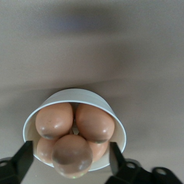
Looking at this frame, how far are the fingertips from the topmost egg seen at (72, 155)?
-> 0.8 inches.
